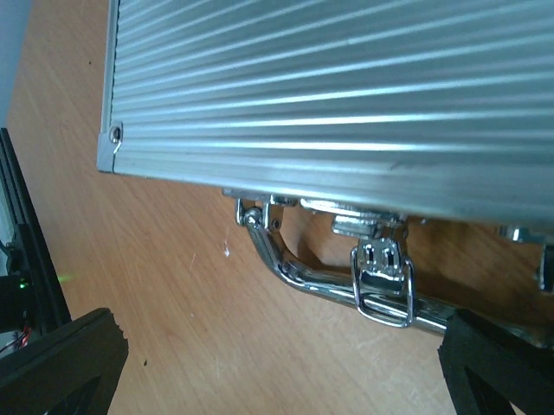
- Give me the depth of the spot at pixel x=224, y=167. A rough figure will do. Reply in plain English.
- I'd estimate 0.09 m.
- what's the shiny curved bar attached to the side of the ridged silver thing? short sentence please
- it's the case's chrome carrying handle.
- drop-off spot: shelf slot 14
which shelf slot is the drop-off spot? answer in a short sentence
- the drop-off spot is shelf slot 14.
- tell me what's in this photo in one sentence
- a ridged silver metal case with a shiny handle and latch sits on a wood-grain surface, with dark gripper fingers at the bottom edges.
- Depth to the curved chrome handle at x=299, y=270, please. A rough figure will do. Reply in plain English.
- The curved chrome handle at x=299, y=270 sits about 0.14 m away.
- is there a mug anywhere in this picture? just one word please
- no
